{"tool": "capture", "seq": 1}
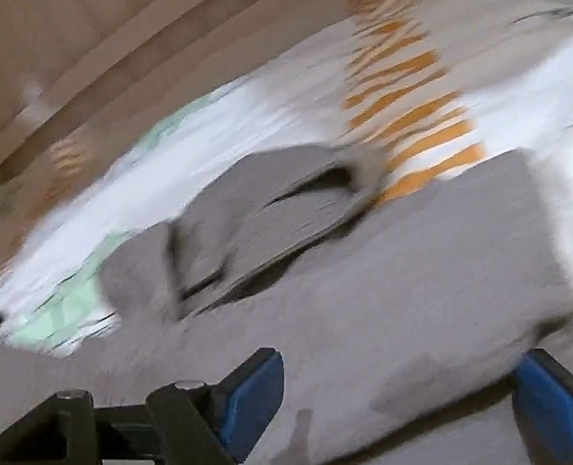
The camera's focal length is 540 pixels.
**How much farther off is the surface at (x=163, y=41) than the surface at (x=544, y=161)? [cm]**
Relative to the camera, the surface at (x=163, y=41) is deeper than the surface at (x=544, y=161) by 100.3 centimetres.

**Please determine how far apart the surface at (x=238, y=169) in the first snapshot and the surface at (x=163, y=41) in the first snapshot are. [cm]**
distance from the surface at (x=238, y=169) in the first snapshot to the surface at (x=163, y=41) in the first snapshot is roughly 90.4 centimetres

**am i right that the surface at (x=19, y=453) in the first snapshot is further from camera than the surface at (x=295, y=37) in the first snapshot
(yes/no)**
no

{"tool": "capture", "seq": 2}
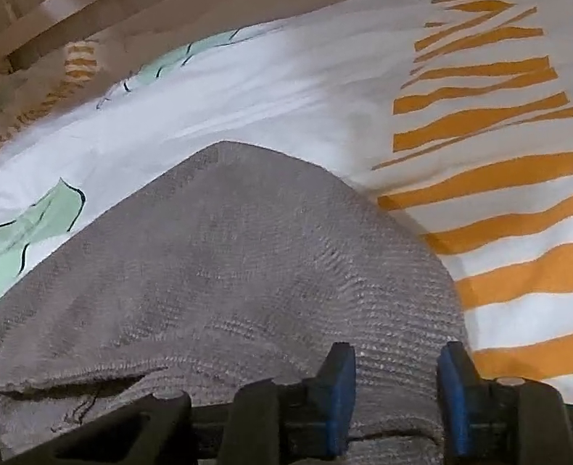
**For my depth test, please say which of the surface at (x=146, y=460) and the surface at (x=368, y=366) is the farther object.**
Of the two, the surface at (x=146, y=460) and the surface at (x=368, y=366), the farther is the surface at (x=368, y=366).

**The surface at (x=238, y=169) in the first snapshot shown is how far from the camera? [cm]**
The camera sees the surface at (x=238, y=169) in the first snapshot shown at a depth of 48.4 centimetres.

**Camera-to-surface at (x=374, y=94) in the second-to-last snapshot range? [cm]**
The surface at (x=374, y=94) in the second-to-last snapshot is at a depth of 47.8 centimetres.

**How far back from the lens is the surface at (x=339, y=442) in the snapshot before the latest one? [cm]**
Looking through the camera, the surface at (x=339, y=442) in the snapshot before the latest one is about 15.8 centimetres away.

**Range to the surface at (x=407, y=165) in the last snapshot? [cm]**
The distance from the camera to the surface at (x=407, y=165) in the last snapshot is 24.9 centimetres.

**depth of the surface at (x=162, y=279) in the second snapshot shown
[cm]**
From the look of it, the surface at (x=162, y=279) in the second snapshot shown is 21.6 centimetres from the camera.

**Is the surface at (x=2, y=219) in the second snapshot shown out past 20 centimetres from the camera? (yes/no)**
yes

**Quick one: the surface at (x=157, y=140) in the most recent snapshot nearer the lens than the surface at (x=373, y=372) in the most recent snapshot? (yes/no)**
no

